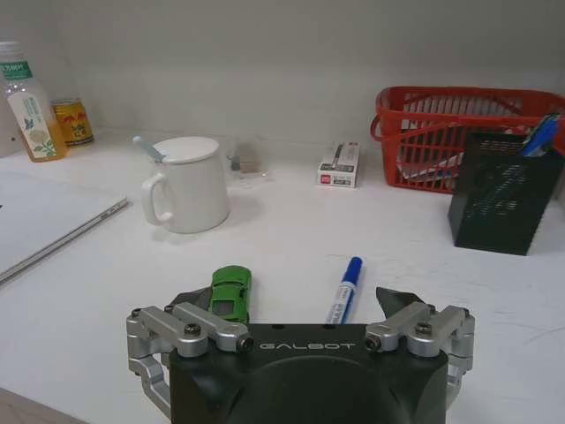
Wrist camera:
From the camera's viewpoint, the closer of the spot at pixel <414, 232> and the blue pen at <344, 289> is the blue pen at <344, 289>.
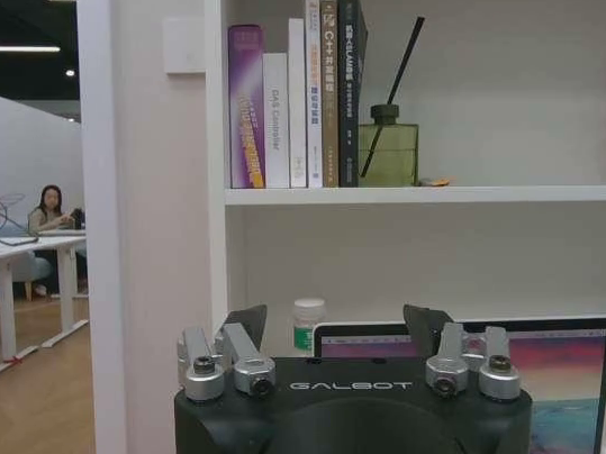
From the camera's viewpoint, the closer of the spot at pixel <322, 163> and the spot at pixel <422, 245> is the spot at pixel <322, 163>.
